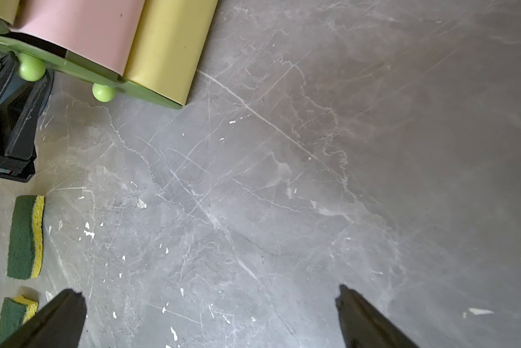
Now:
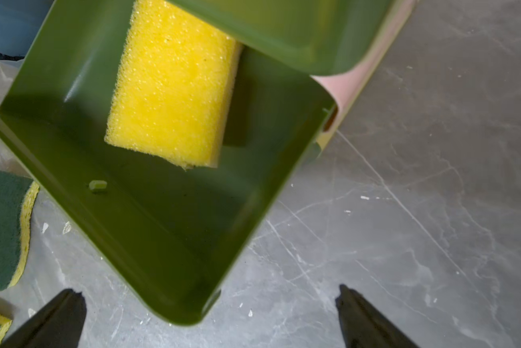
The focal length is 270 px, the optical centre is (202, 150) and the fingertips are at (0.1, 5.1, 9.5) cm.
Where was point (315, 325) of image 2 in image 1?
[210, 245]
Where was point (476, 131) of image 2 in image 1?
[308, 24]
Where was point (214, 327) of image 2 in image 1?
[146, 269]
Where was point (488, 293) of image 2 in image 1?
[337, 167]
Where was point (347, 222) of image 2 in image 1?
[222, 148]
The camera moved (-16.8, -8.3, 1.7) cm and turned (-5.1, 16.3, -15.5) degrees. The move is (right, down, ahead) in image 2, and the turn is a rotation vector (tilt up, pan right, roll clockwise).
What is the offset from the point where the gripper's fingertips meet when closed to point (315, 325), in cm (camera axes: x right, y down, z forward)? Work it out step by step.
Same point in image 1: (210, 245)
Lens distortion: small
Without the rotation = (210, 245) rotated by (5.1, -16.3, 15.5) degrees = (110, 211)
Disparity in x = 110 - 315 = -205 px
Pixels from centre = 110 - 202 = -92 px
Depth = (focal length * move right - pixels from centre * move ahead) / disparity = (270 * (-16.8) - (-92) * 1.7) / (-205) = (-4536 - (-156.4)) / (-205) = -4379.6 / (-205) = 21.4 cm
Right of the camera: about 8.9 cm
Down from the camera: about 13.0 cm
Offset = (right, down, depth) - fingertips = (8.9, 13.0, 21.4) - (0.1, 5.1, 9.5) = (8.8, 7.9, 11.9) cm
If I closed now, would that point be between the fingertips? no
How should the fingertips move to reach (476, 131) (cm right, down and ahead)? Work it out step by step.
Same point in image 1: (308, 24)
Lens distortion: small
Without the rotation = (308, 24) rotated by (5.1, -16.3, 15.5) degrees = (260, 28)
Disparity in x = 260 - 476 = -216 px
Pixels from centre = 260 - 202 = 58 px
Depth = (focal length * move right - pixels from centre * move ahead) / disparity = (270 * (-16.8) - 58 * 1.7) / (-216) = (-4536 - 98.6) / (-216) = -4634.6 / (-216) = 21.5 cm
Right of the camera = (x - centre x) * depth / focal length = (476 - 202) * 21.5 / 270 = 21.8 cm
Down from the camera = (y - centre y) * depth / focal length = (131 - 150) * 21.5 / 270 = -1.5 cm
Offset = (right, down, depth) - fingertips = (21.8, -1.5, 21.5) - (0.1, 5.1, 9.5) = (21.7, -6.6, 12.0) cm
If I closed now, would that point be between the fingertips? no
